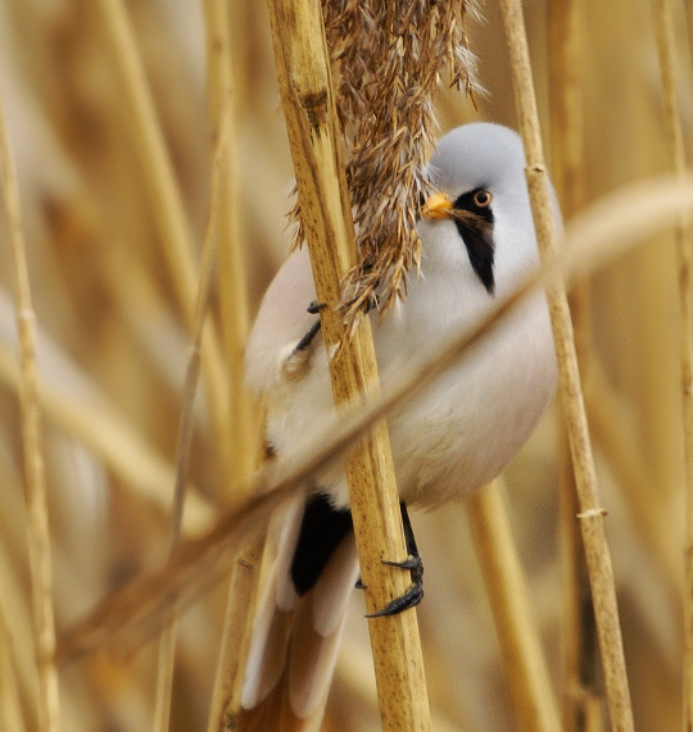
Calculate the distance from the point at column 257, row 366 to the dry reed stalk @ column 185, row 415. Give it in centimeters. Just the number.
Answer: 3.8
distance from camera to the dry reed stalk @ column 185, row 415? Give it in centimeters. Just the number.
Answer: 32.3
How far is it from the point at column 304, row 98 over to the point at column 40, row 213? Give it in centimeters. Just the number.
Answer: 22.0
please estimate depth for the point at column 304, row 98
Give it in centimeters. Just the number.
Answer: 26.8
